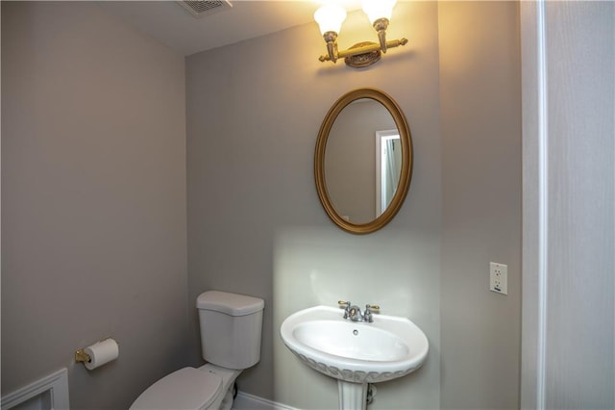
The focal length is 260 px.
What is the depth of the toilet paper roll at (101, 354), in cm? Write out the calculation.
Opposite edges: (84, 363), (119, 348)
True span ≈ 19.4 cm
Apparent span = √((119 − 84)² + (363 − 348)²) = 38 px
Distance = focal length × true span ÷ apparent span = 260 × 19.4 ÷ 38 = 132.7 cm
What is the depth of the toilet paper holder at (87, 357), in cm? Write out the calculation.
Opposite edges: (75, 361), (118, 345)
True span ≈ 23.4 cm
Apparent span = √((118 − 75)² + (361 − 345)²) = 46 px
Distance = focal length × true span ÷ apparent span = 260 × 23.4 ÷ 46 = 132.3 cm
